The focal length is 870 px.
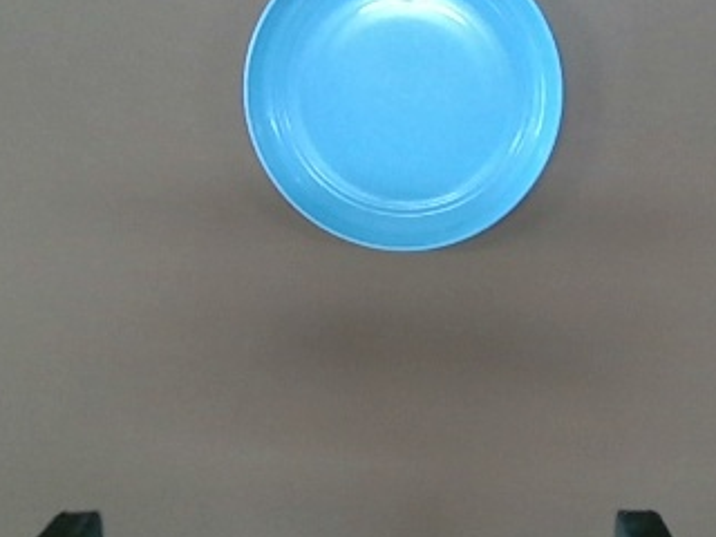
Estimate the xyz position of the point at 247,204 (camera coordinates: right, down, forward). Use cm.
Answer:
(-7.3, -4.3, 58.6)

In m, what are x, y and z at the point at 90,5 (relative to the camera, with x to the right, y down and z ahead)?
(-0.172, -0.170, 0.558)

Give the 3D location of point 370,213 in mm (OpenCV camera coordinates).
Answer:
(8, -36, 563)

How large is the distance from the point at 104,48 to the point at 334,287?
21.8 cm

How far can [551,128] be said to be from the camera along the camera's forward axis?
1.725ft

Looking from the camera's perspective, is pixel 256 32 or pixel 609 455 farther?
pixel 609 455

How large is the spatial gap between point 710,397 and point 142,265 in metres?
0.40

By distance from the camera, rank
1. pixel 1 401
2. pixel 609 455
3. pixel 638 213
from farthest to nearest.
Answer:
pixel 1 401
pixel 609 455
pixel 638 213

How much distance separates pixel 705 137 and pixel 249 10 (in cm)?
30.4

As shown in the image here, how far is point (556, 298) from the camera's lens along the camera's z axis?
0.58 m

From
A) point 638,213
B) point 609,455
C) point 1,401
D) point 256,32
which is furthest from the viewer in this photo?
point 1,401

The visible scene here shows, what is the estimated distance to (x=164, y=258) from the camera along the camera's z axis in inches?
23.76

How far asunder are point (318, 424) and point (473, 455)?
11.2 cm

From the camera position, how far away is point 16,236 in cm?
61.1

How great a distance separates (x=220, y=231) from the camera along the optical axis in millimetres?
594

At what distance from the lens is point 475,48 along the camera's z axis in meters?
0.53

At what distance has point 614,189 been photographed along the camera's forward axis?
0.56m

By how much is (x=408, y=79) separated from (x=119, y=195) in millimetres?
211

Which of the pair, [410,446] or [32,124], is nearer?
[32,124]

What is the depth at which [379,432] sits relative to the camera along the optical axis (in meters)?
0.62

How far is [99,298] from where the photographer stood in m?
0.62

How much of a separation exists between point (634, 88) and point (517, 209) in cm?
10.8

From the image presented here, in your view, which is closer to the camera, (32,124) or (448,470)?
(32,124)
